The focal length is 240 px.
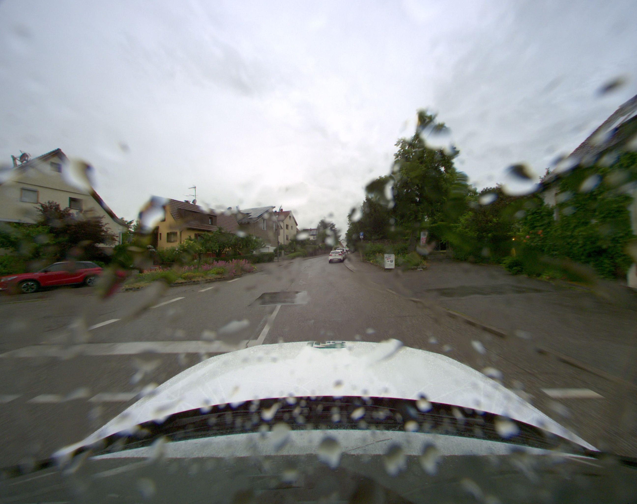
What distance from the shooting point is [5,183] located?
15.5 metres

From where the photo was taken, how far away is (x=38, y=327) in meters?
5.68

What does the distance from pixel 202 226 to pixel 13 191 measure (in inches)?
557

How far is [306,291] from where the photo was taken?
904 centimetres

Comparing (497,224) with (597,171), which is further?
(497,224)

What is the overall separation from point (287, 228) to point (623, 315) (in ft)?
203

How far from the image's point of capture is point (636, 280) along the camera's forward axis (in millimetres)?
6813

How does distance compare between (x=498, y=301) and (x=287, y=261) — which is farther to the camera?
(x=287, y=261)

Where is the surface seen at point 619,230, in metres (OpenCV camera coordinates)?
(8.72, -0.59, 7.01)

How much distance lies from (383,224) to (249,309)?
917 inches

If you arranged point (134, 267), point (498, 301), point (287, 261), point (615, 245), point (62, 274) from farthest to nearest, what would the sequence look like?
point (287, 261), point (134, 267), point (62, 274), point (615, 245), point (498, 301)

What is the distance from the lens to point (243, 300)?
7.92 m

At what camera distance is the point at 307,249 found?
5553 centimetres

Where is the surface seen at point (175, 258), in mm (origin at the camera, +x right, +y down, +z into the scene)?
(-14490, 764, 23351)

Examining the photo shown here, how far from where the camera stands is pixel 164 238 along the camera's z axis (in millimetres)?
26913

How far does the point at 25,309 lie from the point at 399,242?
2438cm

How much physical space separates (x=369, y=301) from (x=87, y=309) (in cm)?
879

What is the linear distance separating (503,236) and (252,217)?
38.4 m

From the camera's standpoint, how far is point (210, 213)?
3236 centimetres

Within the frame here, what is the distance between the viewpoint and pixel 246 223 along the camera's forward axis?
44.9 metres

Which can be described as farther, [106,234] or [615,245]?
[106,234]

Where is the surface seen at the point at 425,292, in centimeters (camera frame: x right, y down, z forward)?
(329, 134, 762)

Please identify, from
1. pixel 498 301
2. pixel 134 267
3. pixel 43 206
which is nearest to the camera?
pixel 498 301
